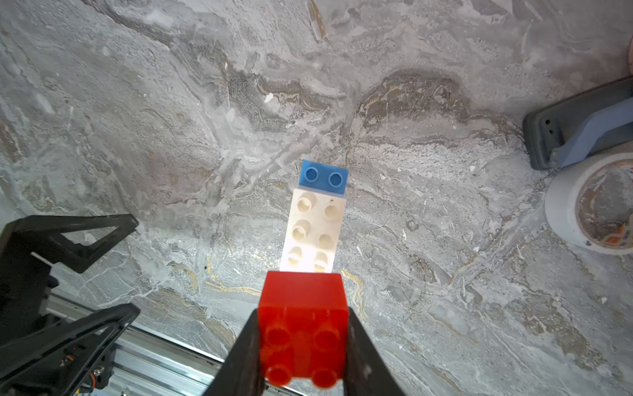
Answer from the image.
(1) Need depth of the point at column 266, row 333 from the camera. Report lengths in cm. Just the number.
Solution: 7.8
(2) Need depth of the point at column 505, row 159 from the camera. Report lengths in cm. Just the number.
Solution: 24.2
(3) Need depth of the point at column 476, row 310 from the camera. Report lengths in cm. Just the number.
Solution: 26.5
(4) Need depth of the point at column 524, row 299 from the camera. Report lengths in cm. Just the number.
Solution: 25.8
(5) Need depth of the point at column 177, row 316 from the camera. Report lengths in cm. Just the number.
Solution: 30.9
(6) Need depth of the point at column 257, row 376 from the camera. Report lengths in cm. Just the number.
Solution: 7.7
